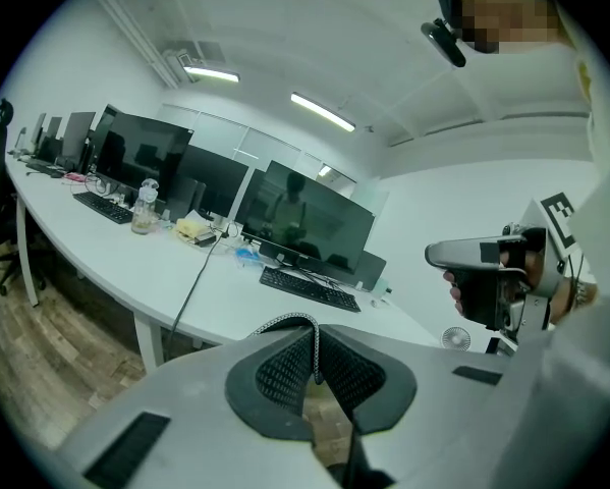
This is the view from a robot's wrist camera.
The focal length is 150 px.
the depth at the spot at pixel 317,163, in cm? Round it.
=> 297 cm
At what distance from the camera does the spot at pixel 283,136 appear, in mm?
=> 2703 mm
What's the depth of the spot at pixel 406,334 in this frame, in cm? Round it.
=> 53 cm
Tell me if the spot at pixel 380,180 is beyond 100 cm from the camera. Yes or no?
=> Yes
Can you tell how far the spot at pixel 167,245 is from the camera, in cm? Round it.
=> 46 cm
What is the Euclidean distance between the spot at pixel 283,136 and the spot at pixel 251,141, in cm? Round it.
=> 65 cm
